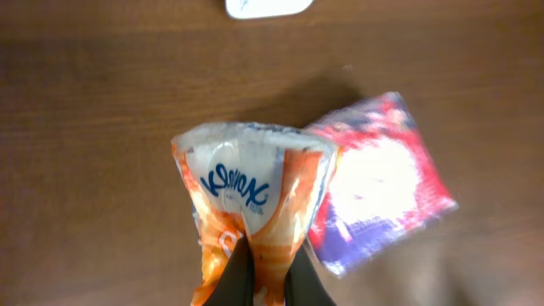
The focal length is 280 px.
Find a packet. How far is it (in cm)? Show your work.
Pixel: (388, 195)
Edges: (327, 114), (392, 242)
Span in the image = √((392 - 327)² + (242 - 114)²) = 144 px
Physical span ≈ 13.1 cm
Distance from the camera = focal length × physical span / span in the image = 280 × 13.1 / 144 = 25.5 cm
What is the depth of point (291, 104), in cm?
30.1
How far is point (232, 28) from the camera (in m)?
0.30
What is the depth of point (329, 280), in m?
0.29
